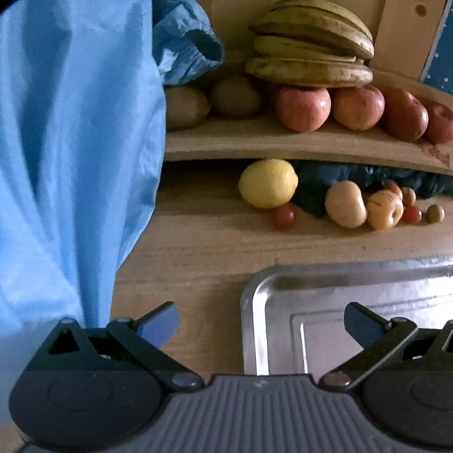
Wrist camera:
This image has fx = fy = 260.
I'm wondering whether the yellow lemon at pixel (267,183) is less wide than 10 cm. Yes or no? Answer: Yes
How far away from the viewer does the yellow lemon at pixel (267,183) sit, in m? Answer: 0.256 m
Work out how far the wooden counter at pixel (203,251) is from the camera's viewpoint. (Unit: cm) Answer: 25.9 cm
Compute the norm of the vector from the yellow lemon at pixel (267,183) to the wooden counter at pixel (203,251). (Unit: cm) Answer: 9.5 cm
